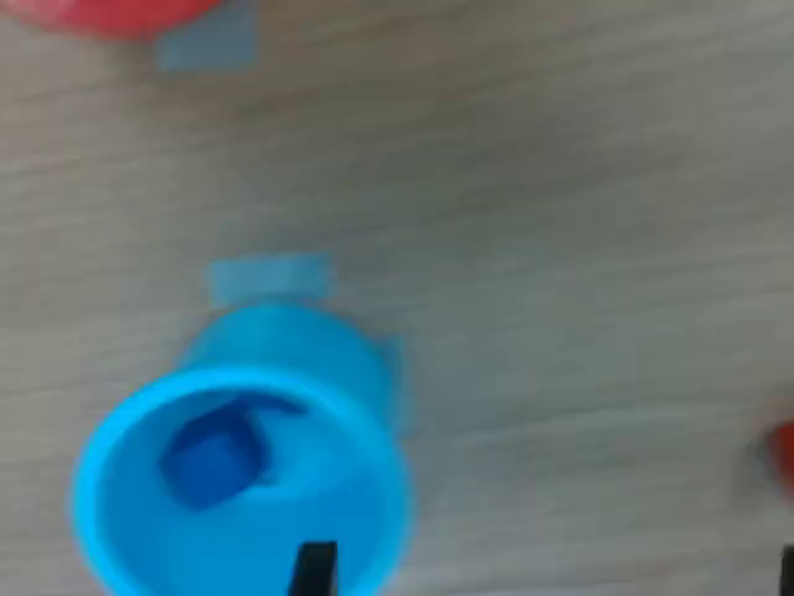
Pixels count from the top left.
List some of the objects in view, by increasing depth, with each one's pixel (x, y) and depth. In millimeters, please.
blue cube: [218, 455]; 273 mm
blue cup: [272, 433]; 299 mm

